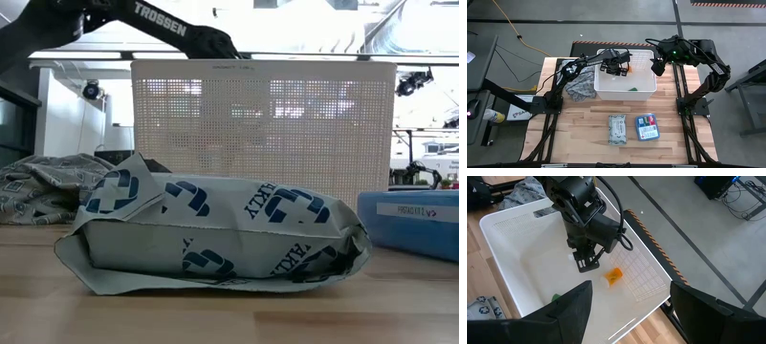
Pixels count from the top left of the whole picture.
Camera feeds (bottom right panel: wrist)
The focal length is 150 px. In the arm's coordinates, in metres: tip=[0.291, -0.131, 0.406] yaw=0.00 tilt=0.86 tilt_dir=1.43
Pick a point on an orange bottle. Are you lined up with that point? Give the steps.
Orange bottle: at (614, 276)
Where the gripper would land if it went straight down: (600, 328)
Error right in the picture ~ 0.036 m
Error up in the picture ~ 0.163 m
Picture right, in the arm's axes = (cos(yaw), sin(yaw)) = (cos(0.00), sin(0.00)) = (1.000, 0.000)
Picture up, in the arm's axes = (-sin(yaw), cos(yaw)) = (0.000, 1.000)
Move = error right * picture right + error up * picture up = 0.036 * (1.000, 0.000) + 0.163 * (0.000, 1.000) = (0.036, 0.163) m
New position = tip + move = (0.291, -0.131) + (0.036, 0.163) = (0.327, 0.032) m
Distance to move = sqrt(0.036**2 + 0.163**2) = 0.167 m
Lined up (within 0.02 m)? 0.167 >= 0.02, so no
